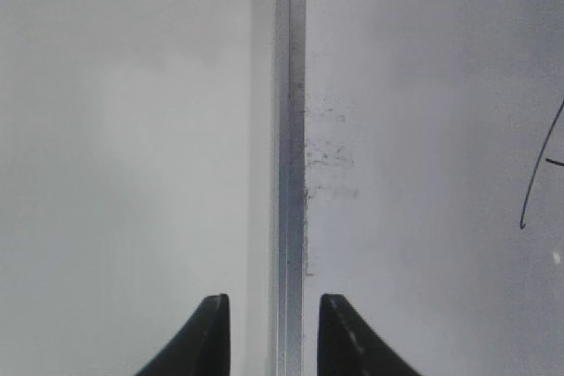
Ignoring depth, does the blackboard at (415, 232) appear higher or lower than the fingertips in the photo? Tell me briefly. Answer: In the photo, the blackboard at (415, 232) appears higher than the fingertips.
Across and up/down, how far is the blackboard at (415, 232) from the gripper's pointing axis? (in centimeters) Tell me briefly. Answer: It's 9.1cm right and 4.4cm down in the gripper's frame.
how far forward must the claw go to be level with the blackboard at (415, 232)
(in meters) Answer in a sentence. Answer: The axial distance from the jaws to the blackboard at (415, 232) is 0.170m.
